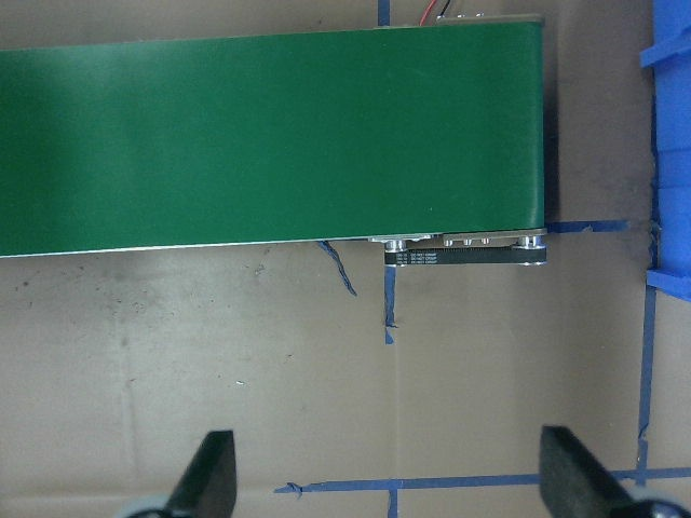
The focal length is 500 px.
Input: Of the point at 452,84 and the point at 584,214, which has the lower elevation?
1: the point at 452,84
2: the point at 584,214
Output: 2
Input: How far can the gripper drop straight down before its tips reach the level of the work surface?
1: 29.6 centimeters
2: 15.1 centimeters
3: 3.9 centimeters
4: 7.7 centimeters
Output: 1
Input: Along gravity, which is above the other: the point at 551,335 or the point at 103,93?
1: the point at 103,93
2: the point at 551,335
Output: 1
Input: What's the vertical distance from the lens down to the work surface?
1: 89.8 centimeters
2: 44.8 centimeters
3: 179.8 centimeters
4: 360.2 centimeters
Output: 2
